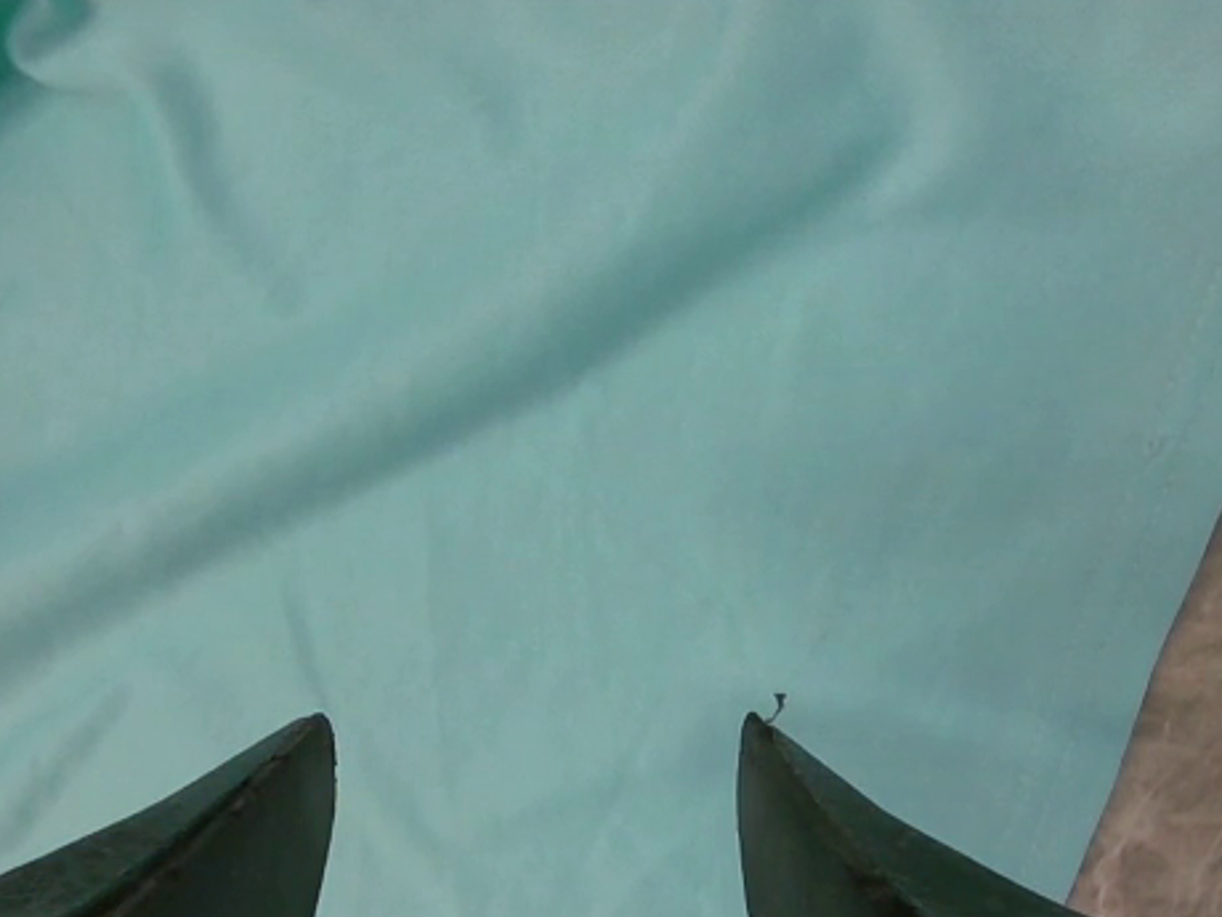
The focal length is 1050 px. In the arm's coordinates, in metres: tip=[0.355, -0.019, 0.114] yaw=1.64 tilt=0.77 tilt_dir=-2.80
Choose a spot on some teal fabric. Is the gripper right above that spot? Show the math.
Teal fabric: pixel (522, 381)
Where the gripper would land: (664, 635)
Gap right in the picture: about -0.034 m
Gap up in the picture: about 0.059 m
Picture right, in the arm's axes = (cos(yaw), sin(yaw)) = (cos(1.64), sin(1.64)) = (-0.069, 0.998)
Picture up, in the arm's axes = (-sin(yaw), cos(yaw)) = (-0.998, -0.069)
Move = gap right * picture right + gap up * picture up = -0.034 * (-0.069, 0.998) + 0.059 * (-0.998, -0.069) = (-0.057, -0.038) m
New position = tip + move = (0.355, -0.019) + (-0.057, -0.038) = (0.298, -0.057) m
Distance to move = sqrt((-0.057)^2 + (-0.038)^2) = 0.069 m
Lined up (within 0.02 m)? 0.069 >= 0.02, so no
